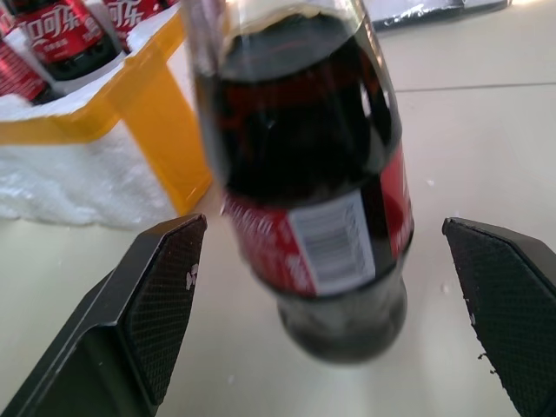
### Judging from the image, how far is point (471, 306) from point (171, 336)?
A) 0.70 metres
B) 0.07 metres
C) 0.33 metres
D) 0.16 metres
B) 0.07 metres

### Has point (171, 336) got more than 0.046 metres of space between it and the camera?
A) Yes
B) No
A) Yes

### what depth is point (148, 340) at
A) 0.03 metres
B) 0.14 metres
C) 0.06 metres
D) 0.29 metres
C) 0.06 metres

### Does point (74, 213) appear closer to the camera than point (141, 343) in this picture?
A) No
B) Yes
A) No

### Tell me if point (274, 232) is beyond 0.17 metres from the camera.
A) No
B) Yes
A) No

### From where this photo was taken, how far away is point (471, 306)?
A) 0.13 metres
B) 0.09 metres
B) 0.09 metres

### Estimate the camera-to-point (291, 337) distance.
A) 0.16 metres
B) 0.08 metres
A) 0.16 metres

